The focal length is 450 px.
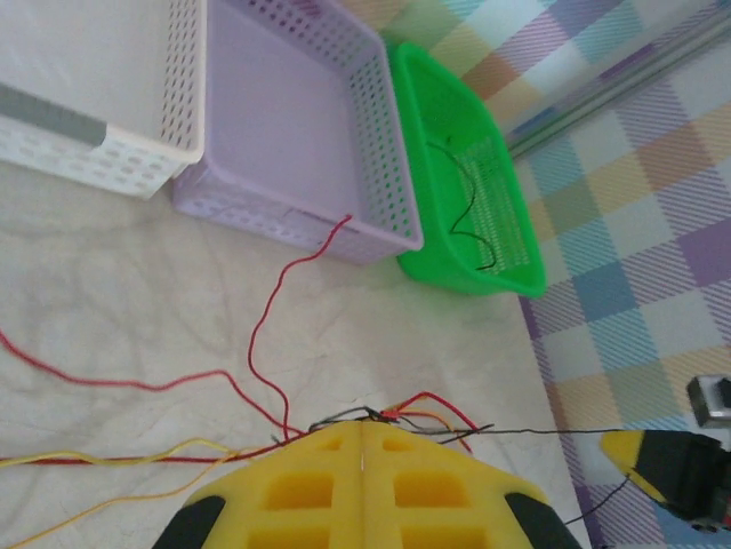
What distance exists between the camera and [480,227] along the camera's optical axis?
2.447 ft

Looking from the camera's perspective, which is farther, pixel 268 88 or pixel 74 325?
pixel 268 88

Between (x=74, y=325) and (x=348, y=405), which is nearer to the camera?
(x=74, y=325)

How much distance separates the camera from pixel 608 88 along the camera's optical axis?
2.621ft

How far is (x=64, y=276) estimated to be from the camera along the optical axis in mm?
307

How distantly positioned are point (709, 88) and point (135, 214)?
867 millimetres

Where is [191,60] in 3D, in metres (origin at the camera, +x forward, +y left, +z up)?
(0.374, 0.141, 0.181)

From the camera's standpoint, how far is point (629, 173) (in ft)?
2.57

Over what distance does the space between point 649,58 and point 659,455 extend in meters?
0.69

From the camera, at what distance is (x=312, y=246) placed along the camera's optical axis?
1.547 feet

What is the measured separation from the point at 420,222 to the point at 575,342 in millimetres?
461

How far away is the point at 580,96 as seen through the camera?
0.82 meters

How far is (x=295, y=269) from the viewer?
0.46 metres

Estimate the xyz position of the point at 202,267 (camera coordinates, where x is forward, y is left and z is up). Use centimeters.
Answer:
(38.5, 13.4, 0.8)

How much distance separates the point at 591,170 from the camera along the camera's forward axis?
2.727ft

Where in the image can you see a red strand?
(251, 344)

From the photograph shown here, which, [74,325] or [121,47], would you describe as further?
[121,47]

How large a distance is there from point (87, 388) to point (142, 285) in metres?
0.09
